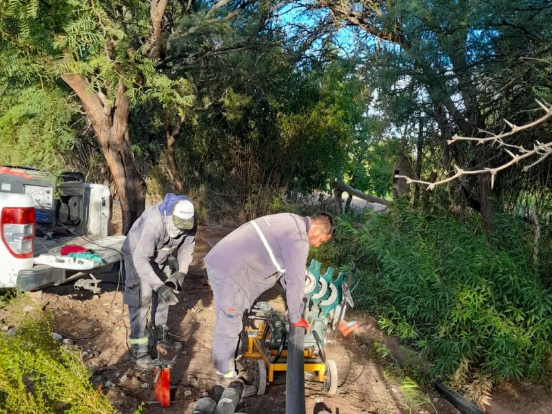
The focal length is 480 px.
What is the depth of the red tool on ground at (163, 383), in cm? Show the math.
Opposite edges: (163, 364), (163, 407)
True size ≈ 33.1 cm
Size in pixels = 407 − 364 = 43 px
Distance = focal length × true size / size in pixels = 480 × 33.1 / 43 = 369.5 cm
